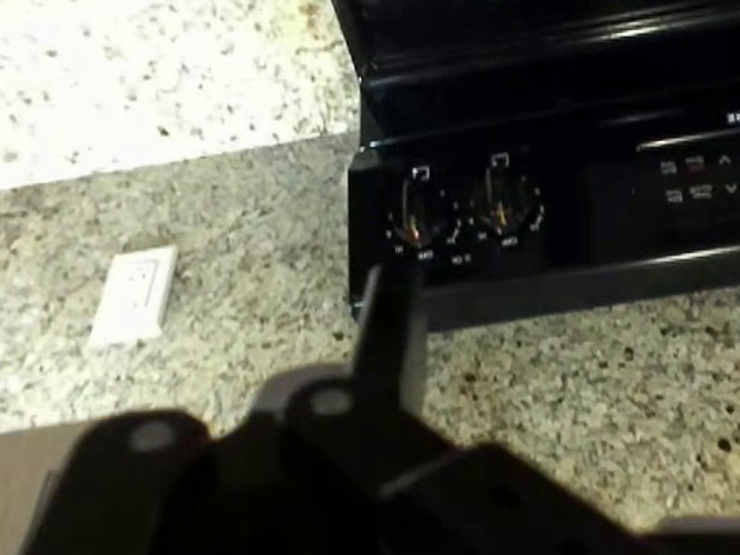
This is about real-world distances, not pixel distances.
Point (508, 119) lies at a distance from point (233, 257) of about 322mm.
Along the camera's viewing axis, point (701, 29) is 958mm out.
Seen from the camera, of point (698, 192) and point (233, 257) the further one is point (233, 257).
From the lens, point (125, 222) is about 1150mm away.
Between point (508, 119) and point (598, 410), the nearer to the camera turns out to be point (598, 410).
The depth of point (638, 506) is 754mm.
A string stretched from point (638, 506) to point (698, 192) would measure 269mm.
